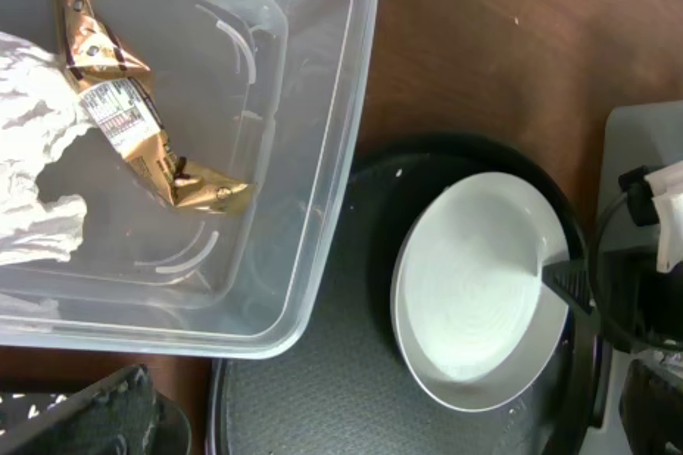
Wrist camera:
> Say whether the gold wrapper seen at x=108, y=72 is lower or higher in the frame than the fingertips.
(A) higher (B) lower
(A) higher
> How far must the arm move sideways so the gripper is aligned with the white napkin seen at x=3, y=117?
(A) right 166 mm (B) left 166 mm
(B) left 166 mm
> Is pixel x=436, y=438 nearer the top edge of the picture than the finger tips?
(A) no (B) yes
(A) no
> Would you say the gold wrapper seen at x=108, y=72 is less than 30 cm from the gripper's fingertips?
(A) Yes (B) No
(A) Yes
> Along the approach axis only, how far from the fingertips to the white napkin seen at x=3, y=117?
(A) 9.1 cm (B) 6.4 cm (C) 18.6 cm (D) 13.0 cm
(D) 13.0 cm
